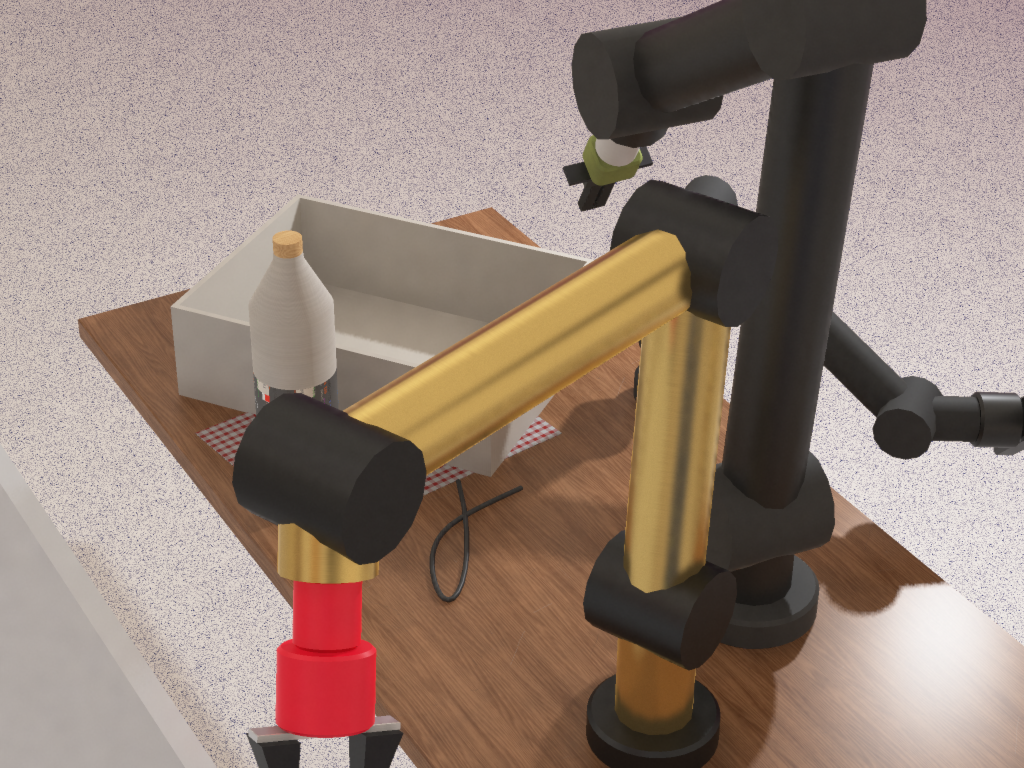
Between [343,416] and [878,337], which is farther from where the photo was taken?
[878,337]

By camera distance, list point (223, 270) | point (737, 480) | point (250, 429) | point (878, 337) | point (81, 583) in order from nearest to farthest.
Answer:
point (250, 429)
point (81, 583)
point (737, 480)
point (223, 270)
point (878, 337)

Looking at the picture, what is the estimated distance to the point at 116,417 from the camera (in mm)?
3588

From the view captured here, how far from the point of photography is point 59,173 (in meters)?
4.348

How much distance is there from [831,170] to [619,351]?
0.282 m

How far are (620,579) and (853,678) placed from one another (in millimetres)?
324

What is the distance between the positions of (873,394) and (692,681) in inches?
17.93

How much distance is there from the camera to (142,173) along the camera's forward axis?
14.273ft

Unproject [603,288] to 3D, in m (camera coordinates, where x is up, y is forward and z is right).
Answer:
(0.074, 1.607, 0.070)

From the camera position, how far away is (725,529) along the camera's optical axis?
1995 mm

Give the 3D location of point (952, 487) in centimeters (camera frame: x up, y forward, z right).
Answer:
(-17.0, 343.4, 72.5)

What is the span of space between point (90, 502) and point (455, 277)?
1075mm

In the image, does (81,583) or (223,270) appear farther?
(223,270)

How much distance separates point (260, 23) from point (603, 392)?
2.795 meters

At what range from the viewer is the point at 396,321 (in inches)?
101.41

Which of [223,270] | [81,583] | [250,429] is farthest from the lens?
[223,270]

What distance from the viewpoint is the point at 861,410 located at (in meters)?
3.624

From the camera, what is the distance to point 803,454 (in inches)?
77.77

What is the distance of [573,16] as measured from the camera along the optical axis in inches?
199.13

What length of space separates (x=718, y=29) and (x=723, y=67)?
34 millimetres

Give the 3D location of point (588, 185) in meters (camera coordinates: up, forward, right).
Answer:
(0.209, 2.193, 0.080)

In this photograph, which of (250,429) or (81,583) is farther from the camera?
(81,583)

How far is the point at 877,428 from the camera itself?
7.198 feet
